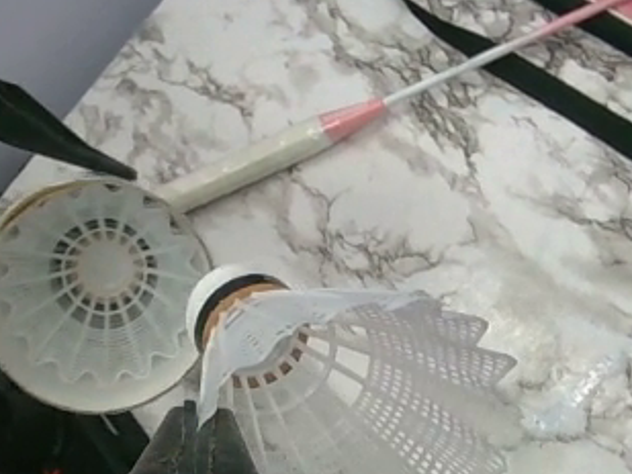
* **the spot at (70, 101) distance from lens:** 791 mm.
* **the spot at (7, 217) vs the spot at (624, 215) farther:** The spot at (624, 215).
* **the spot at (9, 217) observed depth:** 206 mm.
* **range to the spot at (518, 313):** 483 mm.
